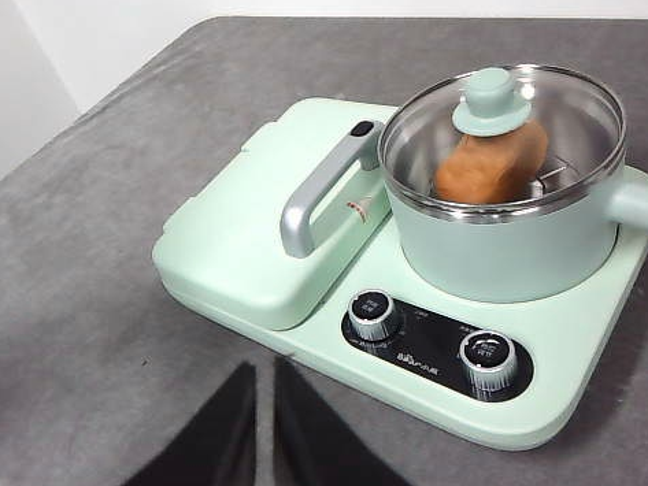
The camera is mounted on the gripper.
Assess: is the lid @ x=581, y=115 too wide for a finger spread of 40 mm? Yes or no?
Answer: Yes.
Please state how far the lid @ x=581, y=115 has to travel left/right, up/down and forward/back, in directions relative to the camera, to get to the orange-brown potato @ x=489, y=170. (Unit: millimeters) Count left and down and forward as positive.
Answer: (66, 38, -8)
